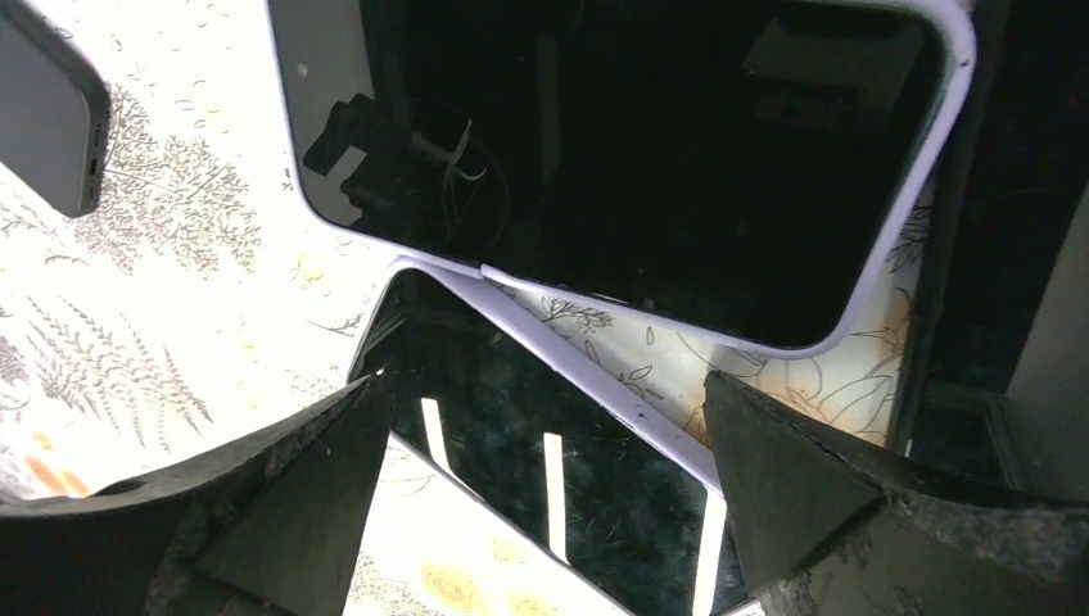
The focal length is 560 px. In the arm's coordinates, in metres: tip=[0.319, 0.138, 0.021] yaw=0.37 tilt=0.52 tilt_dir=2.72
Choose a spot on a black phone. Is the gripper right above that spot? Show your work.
Black phone: at (54, 95)
Going straight down, the gripper lands at: (558, 366)
Offset right in the picture ~ -0.187 m
Offset up in the picture ~ 0.064 m
Picture right, in the arm's axes = (cos(yaw), sin(yaw)) = (cos(0.37), sin(0.37)) = (0.932, 0.362)
Picture up, in the arm's axes = (-sin(yaw), cos(yaw)) = (-0.362, 0.932)
Move = offset right * picture right + offset up * picture up = -0.187 * (0.932, 0.362) + 0.064 * (-0.362, 0.932) = (-0.197, -0.008) m
Goal = tip + move = (0.319, 0.138) + (-0.197, -0.008) = (0.122, 0.130) m
Distance to move = sqrt((-0.197)**2 + (-0.008)**2) = 0.197 m
Lined up (within 0.02 m)? 0.197 >= 0.02, so no
